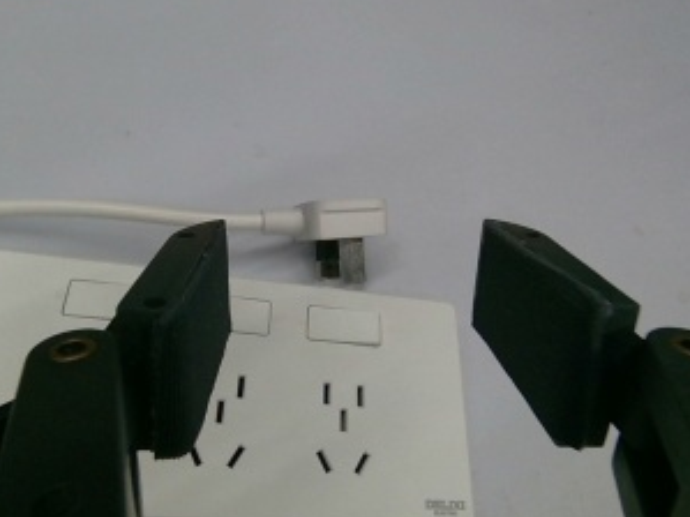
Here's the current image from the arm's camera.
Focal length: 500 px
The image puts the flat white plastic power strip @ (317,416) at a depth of 7.1 inches.
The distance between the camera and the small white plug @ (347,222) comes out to 8.2 inches.
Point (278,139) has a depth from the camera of 10.1 inches.
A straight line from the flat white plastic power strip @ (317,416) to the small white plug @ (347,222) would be 3.0 inches long.
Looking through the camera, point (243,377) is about 7.0 inches away.
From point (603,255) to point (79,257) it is 10.3 inches.
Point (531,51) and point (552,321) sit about 12.1 inches from each other.
